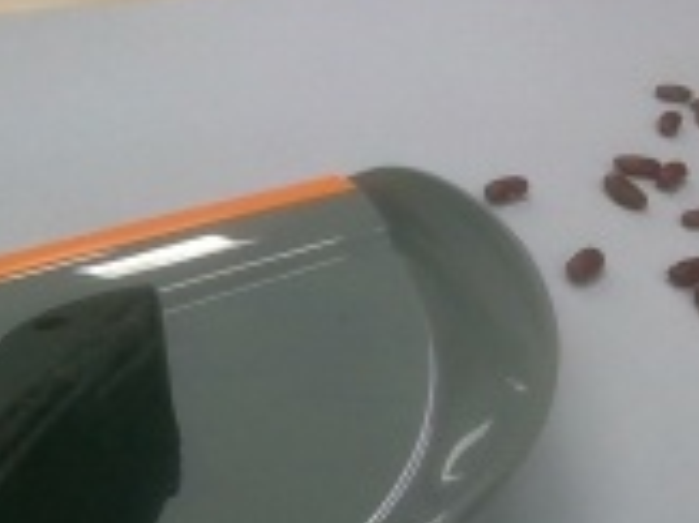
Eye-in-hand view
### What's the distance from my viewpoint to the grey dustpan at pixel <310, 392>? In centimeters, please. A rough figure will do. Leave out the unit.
21

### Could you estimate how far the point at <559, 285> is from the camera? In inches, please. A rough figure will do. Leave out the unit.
10

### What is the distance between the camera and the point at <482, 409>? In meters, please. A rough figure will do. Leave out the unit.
0.21

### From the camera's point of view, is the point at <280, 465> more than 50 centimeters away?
no

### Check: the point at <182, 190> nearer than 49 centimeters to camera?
yes

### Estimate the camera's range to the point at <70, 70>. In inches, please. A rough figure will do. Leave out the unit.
14

